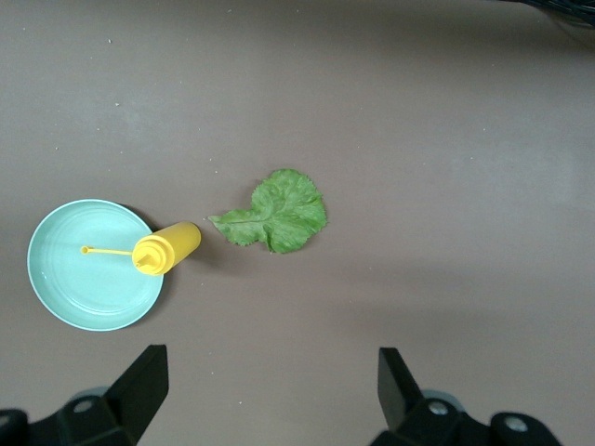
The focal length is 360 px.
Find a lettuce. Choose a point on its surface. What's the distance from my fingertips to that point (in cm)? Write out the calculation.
Where the fingertips would meet: at (275, 355), depth ~ 16.4 cm
Lettuce: at (279, 211), depth ~ 53.8 cm
Ahead = object depth - fingertip depth = 53.8 - 16.4 = 37.4 cm
Right of the fingertips ~ -1.8 cm
Down from the fingertips ~ -8.0 cm
Straight-line distance = sqrt(ahead**2 + right**2 + down**2) = sqrt(37.4**2 + (-1.8)**2 + (-8.0)**2) = 38.3 cm
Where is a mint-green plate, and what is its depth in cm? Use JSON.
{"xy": [84, 288], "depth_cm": 54.9}
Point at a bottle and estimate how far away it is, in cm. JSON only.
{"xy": [166, 249], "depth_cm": 42.4}
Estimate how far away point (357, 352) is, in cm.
57.6
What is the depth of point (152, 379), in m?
0.135
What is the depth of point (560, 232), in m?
0.562
